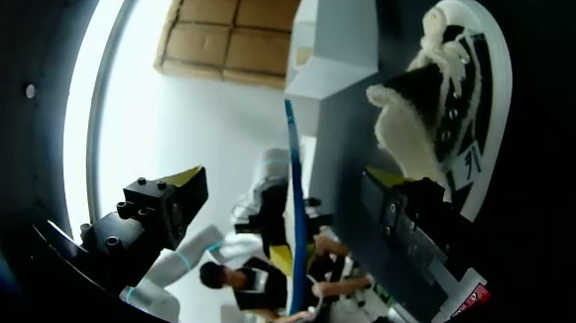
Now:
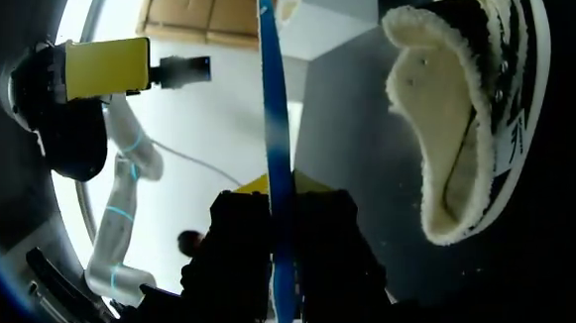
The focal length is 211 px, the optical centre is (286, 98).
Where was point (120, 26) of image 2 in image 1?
[139, 59]
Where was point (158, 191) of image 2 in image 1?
hidden
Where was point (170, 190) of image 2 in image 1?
hidden
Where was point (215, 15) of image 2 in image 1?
[231, 53]
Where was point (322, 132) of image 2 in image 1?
[333, 164]
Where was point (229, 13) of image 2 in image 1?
[244, 52]
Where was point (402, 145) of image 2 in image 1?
[397, 172]
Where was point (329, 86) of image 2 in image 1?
[339, 124]
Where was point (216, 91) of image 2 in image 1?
[233, 127]
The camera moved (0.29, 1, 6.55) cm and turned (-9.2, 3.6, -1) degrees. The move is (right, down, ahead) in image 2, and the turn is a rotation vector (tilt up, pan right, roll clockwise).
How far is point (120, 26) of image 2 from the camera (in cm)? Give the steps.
Match in image 1: (139, 59)
Lens distortion: too large to triangulate
Depth by eye ≈ 130.5 cm
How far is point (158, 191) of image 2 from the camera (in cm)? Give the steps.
Match in image 1: hidden, so can't triangulate
Depth by eye ≈ 136.1 cm
